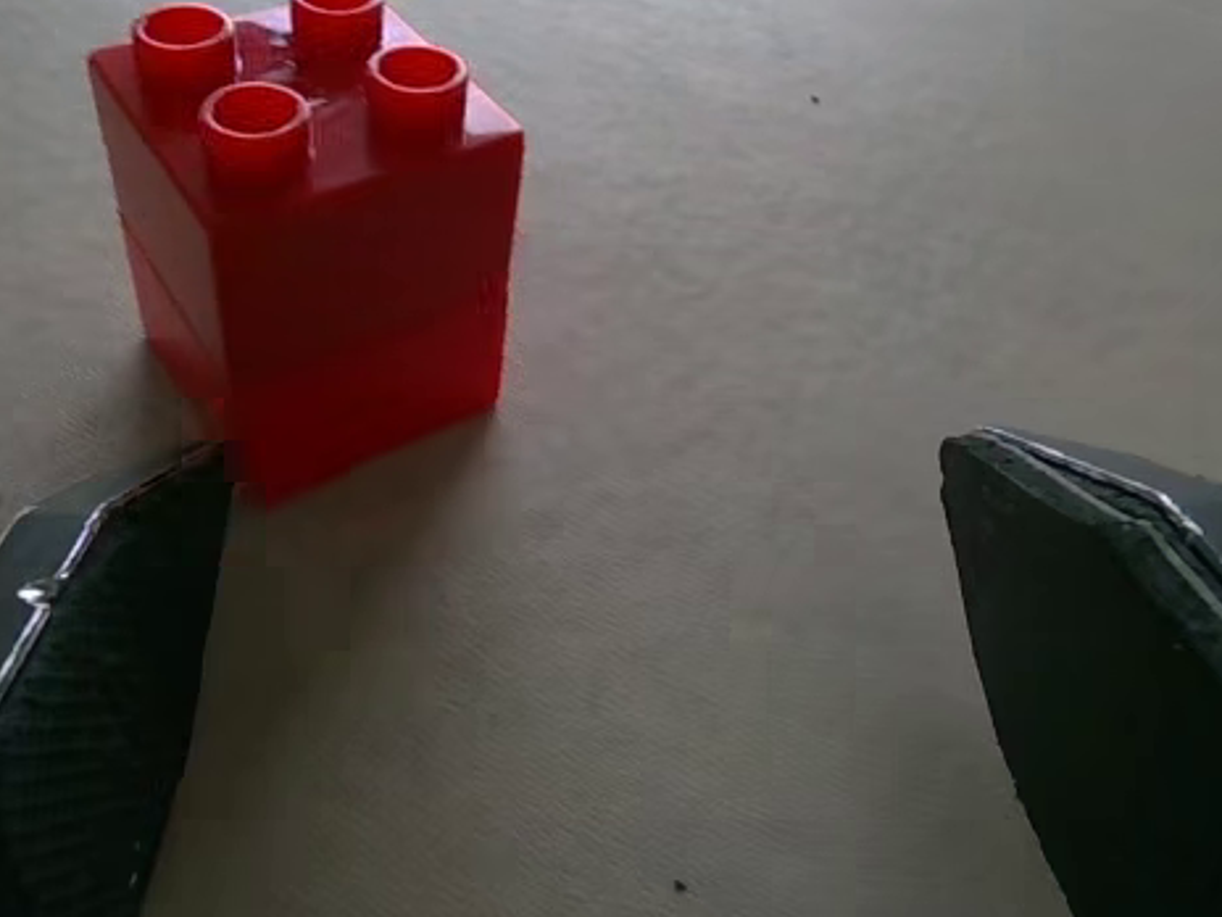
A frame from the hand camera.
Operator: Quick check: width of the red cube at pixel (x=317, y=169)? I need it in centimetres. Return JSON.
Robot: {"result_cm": 4.1}
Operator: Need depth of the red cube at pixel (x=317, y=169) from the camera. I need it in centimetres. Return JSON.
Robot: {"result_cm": 9.1}
